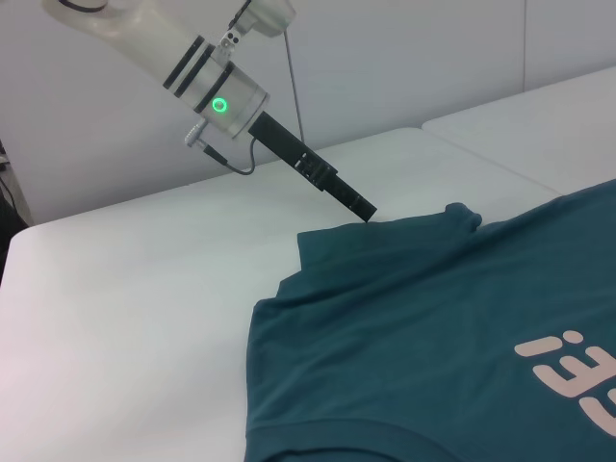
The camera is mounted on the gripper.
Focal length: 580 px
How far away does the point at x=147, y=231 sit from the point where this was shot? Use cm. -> approx. 72.1 cm
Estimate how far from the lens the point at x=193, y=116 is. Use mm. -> approx. 838 mm
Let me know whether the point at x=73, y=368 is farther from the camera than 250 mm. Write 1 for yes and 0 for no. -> 1
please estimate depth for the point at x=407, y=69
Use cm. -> approx. 90.6 cm
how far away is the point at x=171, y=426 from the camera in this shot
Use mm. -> approx. 418 mm
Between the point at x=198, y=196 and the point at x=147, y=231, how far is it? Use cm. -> approx. 10.1 cm
